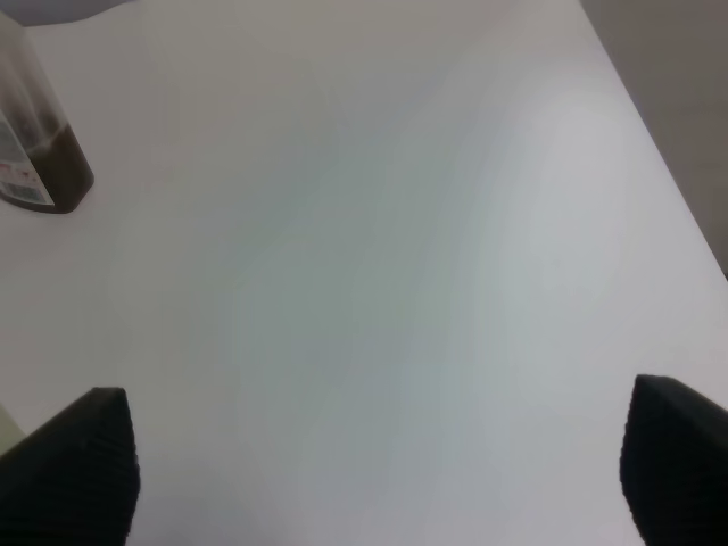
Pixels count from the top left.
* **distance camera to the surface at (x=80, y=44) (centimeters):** 57
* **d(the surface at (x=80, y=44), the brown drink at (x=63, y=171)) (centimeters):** 18
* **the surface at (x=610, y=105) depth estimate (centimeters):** 51
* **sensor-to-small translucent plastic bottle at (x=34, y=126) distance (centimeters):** 41
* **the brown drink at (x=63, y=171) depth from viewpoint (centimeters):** 44
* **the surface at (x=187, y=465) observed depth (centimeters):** 35
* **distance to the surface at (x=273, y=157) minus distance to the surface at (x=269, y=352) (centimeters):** 10
